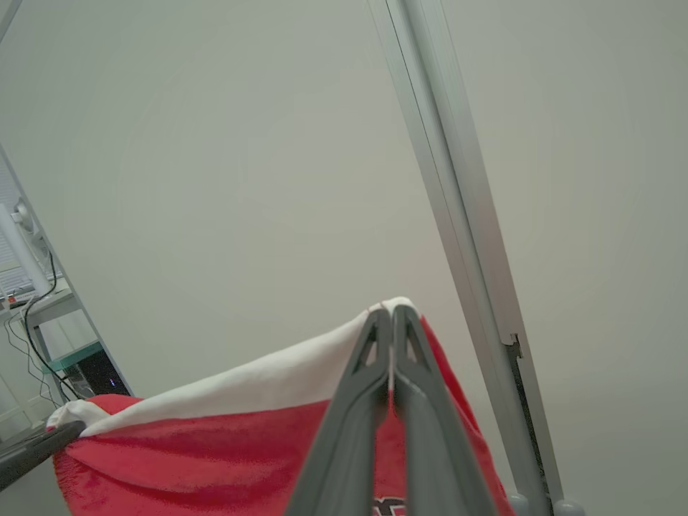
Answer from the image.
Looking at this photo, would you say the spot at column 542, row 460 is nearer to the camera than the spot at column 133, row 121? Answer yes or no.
yes
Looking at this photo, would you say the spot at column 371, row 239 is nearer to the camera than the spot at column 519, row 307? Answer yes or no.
no
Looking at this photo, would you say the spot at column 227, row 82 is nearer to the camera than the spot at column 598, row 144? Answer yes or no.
no
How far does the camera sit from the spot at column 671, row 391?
approximately 315 millimeters
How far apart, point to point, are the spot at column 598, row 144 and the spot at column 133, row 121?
approximately 672 millimeters
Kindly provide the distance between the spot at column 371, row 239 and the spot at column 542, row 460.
approximately 349 millimeters
